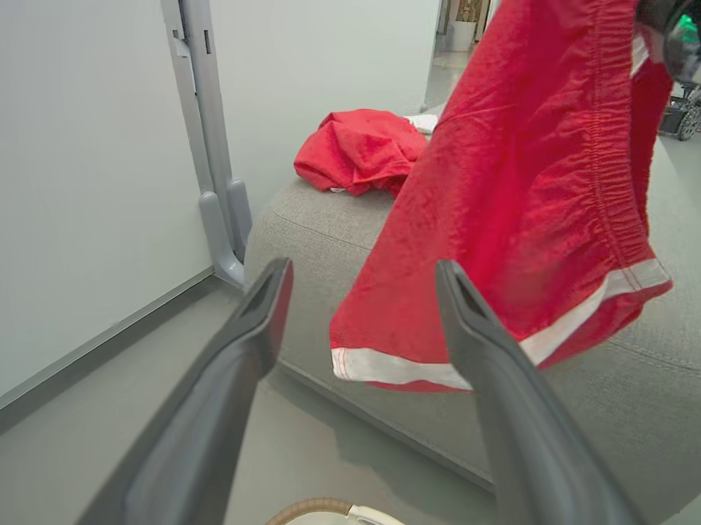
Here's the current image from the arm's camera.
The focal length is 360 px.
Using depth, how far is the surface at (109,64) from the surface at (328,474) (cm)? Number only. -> 61
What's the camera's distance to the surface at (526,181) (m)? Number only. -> 0.22
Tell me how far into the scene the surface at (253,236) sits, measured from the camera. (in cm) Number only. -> 47
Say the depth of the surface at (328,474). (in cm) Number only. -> 47
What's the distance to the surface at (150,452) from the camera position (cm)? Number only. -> 6
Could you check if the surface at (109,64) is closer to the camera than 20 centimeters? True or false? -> false
